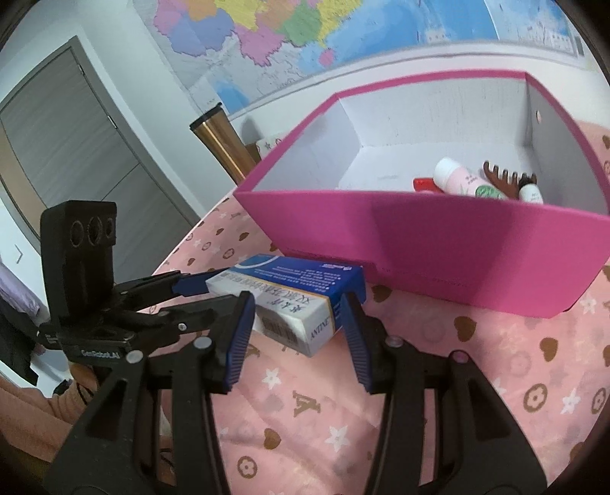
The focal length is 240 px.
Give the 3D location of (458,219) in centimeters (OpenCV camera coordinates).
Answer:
(7.6, -0.9, 9.1)

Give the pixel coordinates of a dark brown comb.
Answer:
(506,186)

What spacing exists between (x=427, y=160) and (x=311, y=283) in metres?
0.248

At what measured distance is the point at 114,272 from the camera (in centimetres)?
110.6

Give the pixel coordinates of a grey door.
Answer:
(76, 145)

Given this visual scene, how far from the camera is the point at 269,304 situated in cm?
12.1

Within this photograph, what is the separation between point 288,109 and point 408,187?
0.326 metres

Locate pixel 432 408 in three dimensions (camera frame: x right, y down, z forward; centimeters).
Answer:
(8.9, 11.0, 10.2)

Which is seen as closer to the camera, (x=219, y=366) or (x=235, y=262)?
(x=219, y=366)

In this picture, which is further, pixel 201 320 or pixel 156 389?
pixel 201 320

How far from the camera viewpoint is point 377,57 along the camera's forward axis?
0.254 m

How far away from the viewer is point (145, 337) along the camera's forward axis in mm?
95

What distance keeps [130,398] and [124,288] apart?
16.6 cm

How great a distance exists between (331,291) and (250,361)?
13.2 cm

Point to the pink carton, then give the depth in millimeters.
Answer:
(439,244), 112 millimeters

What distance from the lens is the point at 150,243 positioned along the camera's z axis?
1241 millimetres

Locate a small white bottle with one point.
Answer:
(532, 194)

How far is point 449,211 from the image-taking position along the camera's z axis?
9.1 cm

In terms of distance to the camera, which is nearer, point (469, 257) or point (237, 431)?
point (469, 257)

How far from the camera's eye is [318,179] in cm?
29.8

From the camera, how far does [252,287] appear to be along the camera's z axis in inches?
5.69
